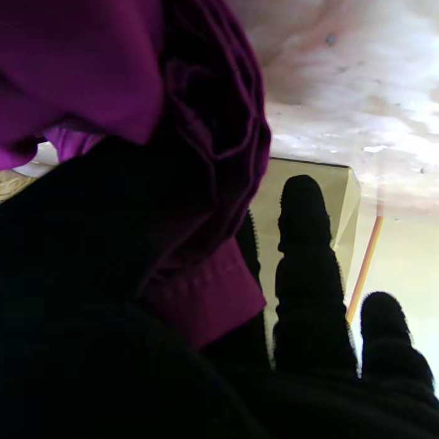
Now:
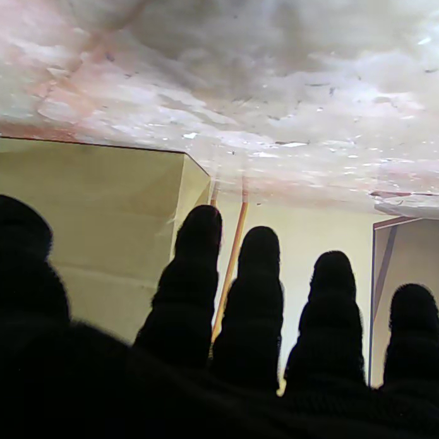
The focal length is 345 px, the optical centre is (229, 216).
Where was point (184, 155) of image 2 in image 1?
[348, 169]
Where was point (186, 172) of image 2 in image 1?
[347, 190]
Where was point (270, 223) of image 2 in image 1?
[412, 244]
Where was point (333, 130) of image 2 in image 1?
out of view
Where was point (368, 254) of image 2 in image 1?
out of view
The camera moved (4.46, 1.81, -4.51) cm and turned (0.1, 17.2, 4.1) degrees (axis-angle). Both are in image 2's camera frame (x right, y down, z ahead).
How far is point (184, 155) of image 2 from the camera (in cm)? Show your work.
In image 1: (348, 169)
Lens distortion: small
Corrected for the turn = (348, 169) rotated by (-0.1, -17.2, -4.1) degrees = (237, 168)
Parallax in x = 237 - 184 = 53 px
Pixels from centre = 237 - 229 = 8 px
Depth = (focal length · move right - pixels from centre · move ahead) / parallax = (345 · 4.46 - 8 · (-4.51)) / 53 = (1538.7 - (-36.08)) / 53 = 1574.78 / 53 = 29.7 cm
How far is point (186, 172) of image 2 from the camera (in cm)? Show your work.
In image 1: (347, 190)
Lens distortion: small
Corrected for the turn = (347, 190) rotated by (-0.1, -17.2, -4.1) degrees = (237, 188)
Parallax in x = 237 - 186 = 51 px
Pixels from centre = 237 - 229 = 8 px
Depth = (focal length · move right - pixels from centre · move ahead) / parallax = (345 · 4.46 - 8 · (-4.51)) / 51 = (1538.7 - (-36.08)) / 51 = 1574.78 / 51 = 30.9 cm
